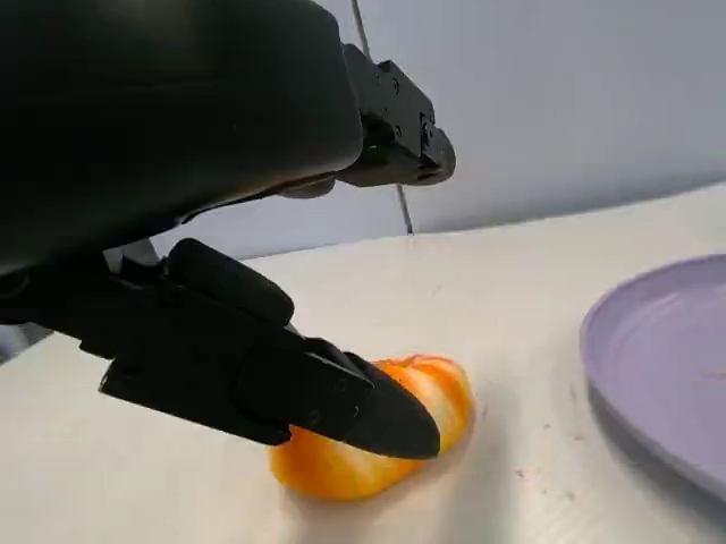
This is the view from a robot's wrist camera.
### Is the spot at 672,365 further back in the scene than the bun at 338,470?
Yes.

